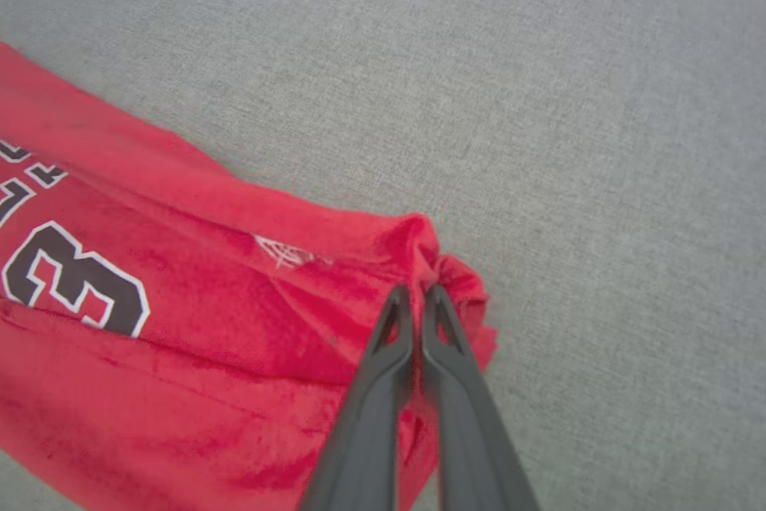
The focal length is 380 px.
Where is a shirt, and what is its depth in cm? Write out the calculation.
Position in the image: (151, 310)
Opposite edges: (76, 501), (215, 161)
Size in pixels = √((215 - 76)² + (501 - 161)²) = 367 px
Real size ≈ 15.7 cm
Distance from the camera = focal length · real size / size in pixels = 380 · 15.7 / 367 = 16.3 cm
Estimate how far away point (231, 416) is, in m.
0.152
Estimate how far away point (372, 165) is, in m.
0.181
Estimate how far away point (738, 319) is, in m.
0.158
